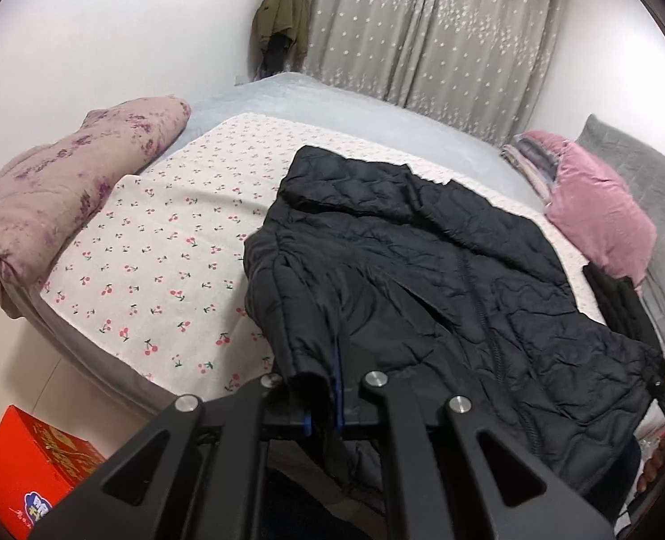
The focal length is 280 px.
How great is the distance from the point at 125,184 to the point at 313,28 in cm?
285.3

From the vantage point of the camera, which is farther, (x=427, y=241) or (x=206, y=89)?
(x=206, y=89)

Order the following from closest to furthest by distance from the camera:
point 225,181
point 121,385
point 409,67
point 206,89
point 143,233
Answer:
point 121,385
point 143,233
point 225,181
point 206,89
point 409,67

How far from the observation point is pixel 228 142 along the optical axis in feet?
1.78

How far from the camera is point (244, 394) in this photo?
71 millimetres

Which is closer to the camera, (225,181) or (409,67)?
(225,181)

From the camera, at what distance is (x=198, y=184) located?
1.313ft

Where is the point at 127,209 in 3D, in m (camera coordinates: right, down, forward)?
(-0.289, -0.084, 0.300)

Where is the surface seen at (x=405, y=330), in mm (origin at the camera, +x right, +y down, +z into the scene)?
(70, 58, 252)

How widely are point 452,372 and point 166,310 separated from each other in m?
0.28

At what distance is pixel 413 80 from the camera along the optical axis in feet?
7.06

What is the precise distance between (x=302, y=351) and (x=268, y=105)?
3.128ft

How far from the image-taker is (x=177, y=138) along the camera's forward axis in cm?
50.6

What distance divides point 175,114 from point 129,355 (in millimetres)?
514

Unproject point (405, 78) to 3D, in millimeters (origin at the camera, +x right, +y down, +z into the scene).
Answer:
(742, -1885, 2154)

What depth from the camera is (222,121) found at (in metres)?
0.62

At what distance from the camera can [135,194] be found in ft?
1.05

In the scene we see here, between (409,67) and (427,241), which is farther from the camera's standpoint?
(409,67)

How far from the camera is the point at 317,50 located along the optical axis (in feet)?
7.04

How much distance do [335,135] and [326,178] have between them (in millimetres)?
350

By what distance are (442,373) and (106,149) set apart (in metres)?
0.52

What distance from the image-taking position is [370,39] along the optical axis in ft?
6.44

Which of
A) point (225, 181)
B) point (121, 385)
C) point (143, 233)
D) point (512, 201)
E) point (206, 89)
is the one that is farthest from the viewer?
point (206, 89)
